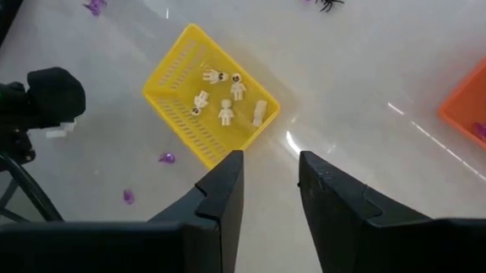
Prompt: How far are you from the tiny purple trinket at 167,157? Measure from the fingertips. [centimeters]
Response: About 32.6 centimetres.

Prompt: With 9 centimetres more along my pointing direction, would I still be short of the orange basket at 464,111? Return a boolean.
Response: True

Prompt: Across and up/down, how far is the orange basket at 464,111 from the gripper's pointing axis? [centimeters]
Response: Right 21.0 centimetres, down 3.6 centimetres.

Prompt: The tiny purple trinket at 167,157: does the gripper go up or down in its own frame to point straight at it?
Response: Down.

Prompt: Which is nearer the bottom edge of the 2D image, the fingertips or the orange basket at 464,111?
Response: The fingertips.

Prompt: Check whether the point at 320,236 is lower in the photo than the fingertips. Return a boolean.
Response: True.

